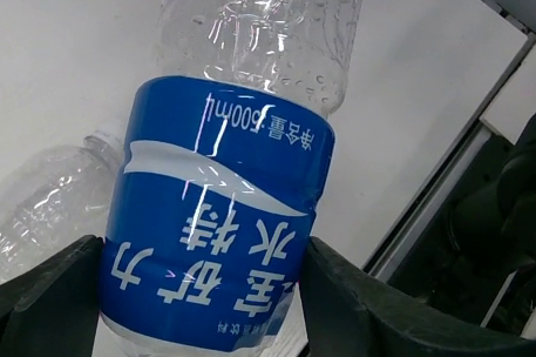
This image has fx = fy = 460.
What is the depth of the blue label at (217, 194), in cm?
11.8
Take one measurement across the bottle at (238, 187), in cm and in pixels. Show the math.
Real span ≈ 5.5 cm
Opposite edges: (123, 163), (315, 203)
Span in pixels = √((315 - 123)² + (203 - 163)²) = 196 px
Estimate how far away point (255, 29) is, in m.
0.125
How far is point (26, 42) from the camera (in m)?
0.353
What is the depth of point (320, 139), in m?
0.128
